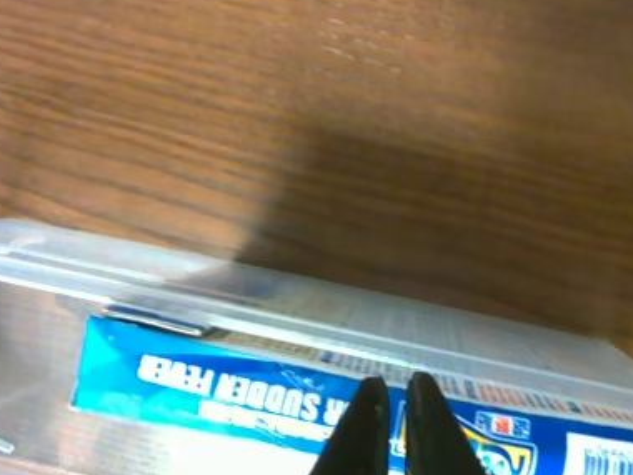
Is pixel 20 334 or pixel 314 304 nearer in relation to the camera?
pixel 314 304

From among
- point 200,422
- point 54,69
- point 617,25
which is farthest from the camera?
point 54,69

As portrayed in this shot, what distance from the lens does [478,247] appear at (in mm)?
228

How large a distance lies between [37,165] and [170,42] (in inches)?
3.28

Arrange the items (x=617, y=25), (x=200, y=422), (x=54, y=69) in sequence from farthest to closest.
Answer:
(x=54, y=69), (x=617, y=25), (x=200, y=422)

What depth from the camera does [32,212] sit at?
266 mm

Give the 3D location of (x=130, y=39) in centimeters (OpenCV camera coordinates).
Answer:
(-8.1, -8.8, 25.0)

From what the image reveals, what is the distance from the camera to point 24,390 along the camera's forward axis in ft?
0.90

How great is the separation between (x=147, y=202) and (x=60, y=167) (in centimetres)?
4.3

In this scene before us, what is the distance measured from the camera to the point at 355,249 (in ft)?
0.78

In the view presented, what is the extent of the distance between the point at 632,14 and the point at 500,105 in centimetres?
6.7

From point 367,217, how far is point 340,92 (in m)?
0.06

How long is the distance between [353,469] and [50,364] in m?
0.24

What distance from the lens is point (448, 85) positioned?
224mm

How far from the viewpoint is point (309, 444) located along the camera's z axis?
0.13 meters

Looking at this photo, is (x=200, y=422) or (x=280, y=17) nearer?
(x=200, y=422)

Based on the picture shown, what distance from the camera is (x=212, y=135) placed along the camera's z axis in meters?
0.25

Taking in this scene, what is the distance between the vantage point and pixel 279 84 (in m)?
0.24

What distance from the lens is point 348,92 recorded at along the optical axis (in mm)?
233

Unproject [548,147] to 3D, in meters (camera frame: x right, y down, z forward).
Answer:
(0.099, -0.038, 0.218)

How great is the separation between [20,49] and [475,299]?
232 millimetres

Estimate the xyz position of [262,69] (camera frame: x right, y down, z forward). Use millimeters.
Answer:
(-23, -74, 239)

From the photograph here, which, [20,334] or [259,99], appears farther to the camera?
[20,334]
